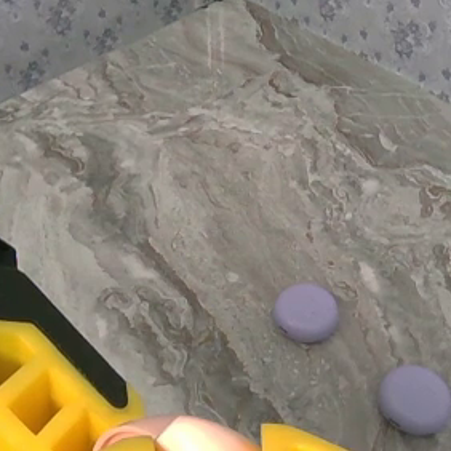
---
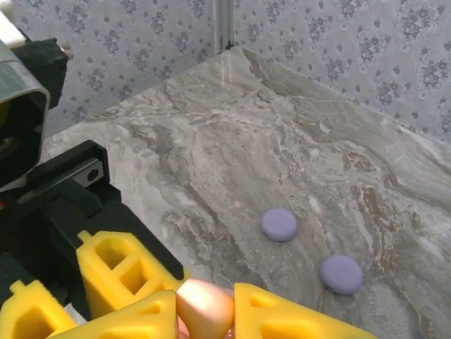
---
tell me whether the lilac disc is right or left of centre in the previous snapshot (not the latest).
right
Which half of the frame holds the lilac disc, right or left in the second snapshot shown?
right
